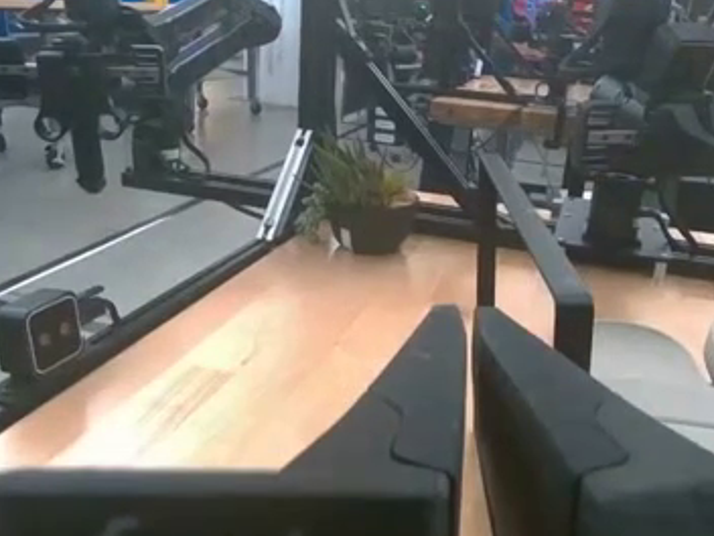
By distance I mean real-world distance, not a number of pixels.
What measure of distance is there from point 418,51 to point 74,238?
1838mm

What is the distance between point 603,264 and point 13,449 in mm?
576

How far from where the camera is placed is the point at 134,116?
0.834m

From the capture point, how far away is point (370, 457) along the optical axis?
63 millimetres

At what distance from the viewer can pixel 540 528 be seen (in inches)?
2.75

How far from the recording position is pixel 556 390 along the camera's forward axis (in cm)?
7.7

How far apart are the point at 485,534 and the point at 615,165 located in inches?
13.05

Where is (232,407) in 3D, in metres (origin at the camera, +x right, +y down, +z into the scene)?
(-0.079, 0.089, 0.434)

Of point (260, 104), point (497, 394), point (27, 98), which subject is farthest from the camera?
point (260, 104)

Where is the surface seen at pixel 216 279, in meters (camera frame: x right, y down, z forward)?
(-0.129, 0.010, 0.622)

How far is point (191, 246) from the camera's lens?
120.59 inches

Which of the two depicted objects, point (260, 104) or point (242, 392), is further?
point (260, 104)

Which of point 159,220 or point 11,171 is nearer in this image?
point 159,220

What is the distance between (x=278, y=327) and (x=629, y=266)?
0.396m

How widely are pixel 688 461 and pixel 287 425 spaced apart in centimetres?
37.4

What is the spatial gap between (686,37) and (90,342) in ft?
1.707

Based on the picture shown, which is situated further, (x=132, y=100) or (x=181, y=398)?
(x=132, y=100)

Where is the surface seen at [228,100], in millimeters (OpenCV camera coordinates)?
(-965, -1265, 5016)

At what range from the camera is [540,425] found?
0.228ft

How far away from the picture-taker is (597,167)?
21.24 inches

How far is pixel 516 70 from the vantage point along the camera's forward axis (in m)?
2.367

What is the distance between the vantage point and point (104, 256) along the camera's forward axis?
2.908 meters

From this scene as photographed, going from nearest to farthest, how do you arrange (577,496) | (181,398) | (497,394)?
(577,496)
(497,394)
(181,398)
